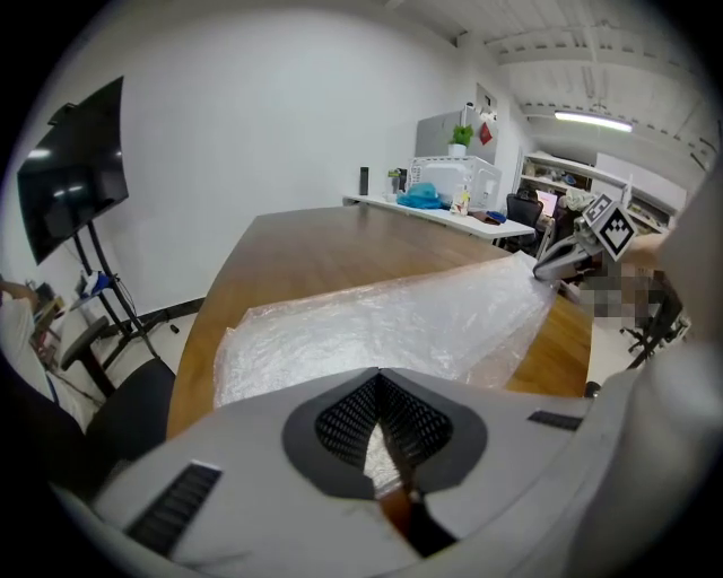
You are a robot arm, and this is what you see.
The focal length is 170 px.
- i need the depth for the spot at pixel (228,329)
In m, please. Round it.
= 0.13
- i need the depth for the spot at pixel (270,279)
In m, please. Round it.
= 0.20
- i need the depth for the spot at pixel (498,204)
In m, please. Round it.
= 2.22
